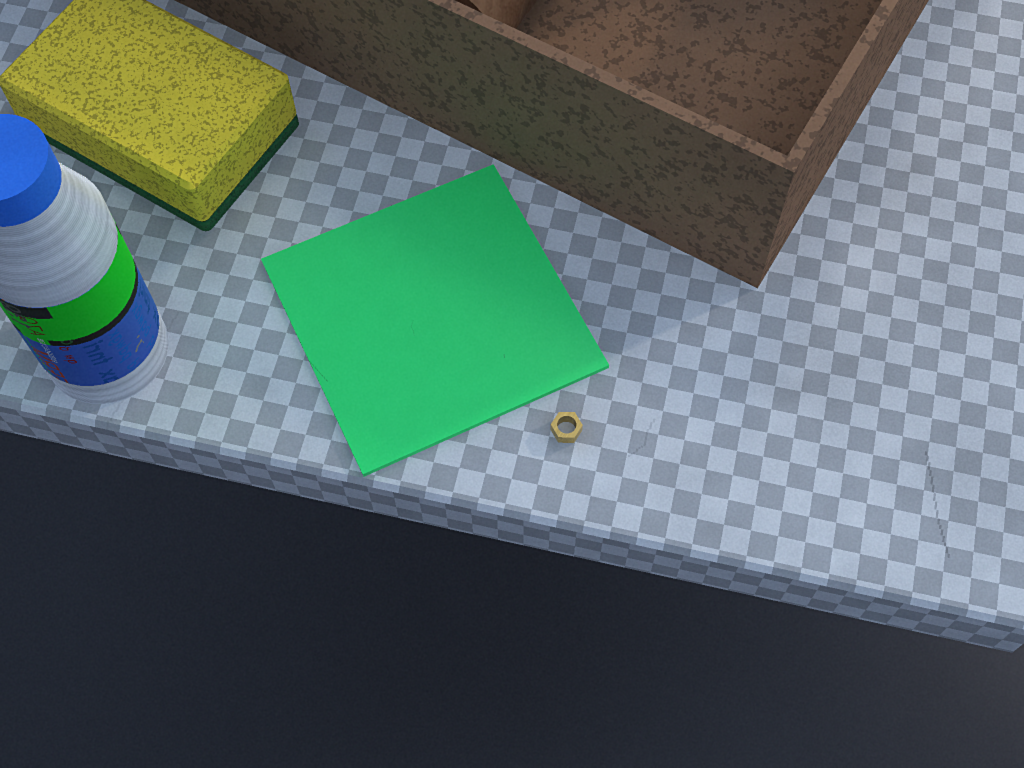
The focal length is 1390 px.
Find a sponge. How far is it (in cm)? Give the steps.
Position in the image: (153, 104)
Edge pixels: (39, 35), (265, 164)
Size in pixels = √((265 − 39)² + (164 − 35)²) = 260 px
True size ≈ 9.6 cm
Distance from the camera = focal length × true size / size in pixels = 1390 × 9.6 / 260 = 51.3 cm
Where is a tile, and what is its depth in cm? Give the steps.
Position in the image: (432, 318)
Edge pixels: (312, 367), (549, 262)
Size in pixels = √((549 − 312)² + (367 − 262)²) = 259 px
True size ≈ 9.5 cm
Distance from the camera = focal length × true size / size in pixels = 1390 × 9.5 / 259 = 51.0 cm
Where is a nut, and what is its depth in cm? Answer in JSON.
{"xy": [566, 418], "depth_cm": 48.6}
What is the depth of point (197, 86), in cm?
51.3
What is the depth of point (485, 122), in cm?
51.9
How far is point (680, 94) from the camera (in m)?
0.545
